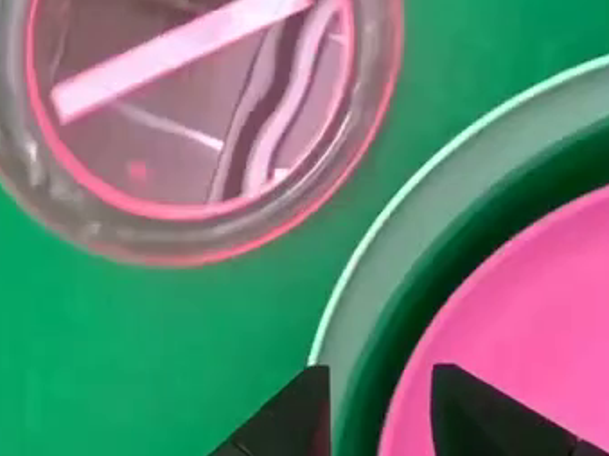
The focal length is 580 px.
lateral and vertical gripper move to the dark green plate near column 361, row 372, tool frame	Right by 3 mm; down by 36 mm.
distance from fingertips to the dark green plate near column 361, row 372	89 mm.
